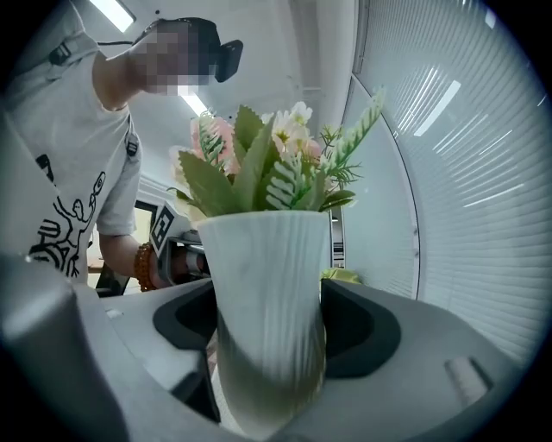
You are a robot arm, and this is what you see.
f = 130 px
farther from lens, the spot at 375,260 or the spot at 394,179	the spot at 375,260
the spot at 227,118 depth value	208.9 cm
est. distance the spot at 394,179 to the spot at 375,260	54.3 cm
proximity winner the spot at 210,104 vs the spot at 379,200	the spot at 379,200
camera proximity the spot at 358,184 vs the spot at 379,193	the spot at 379,193
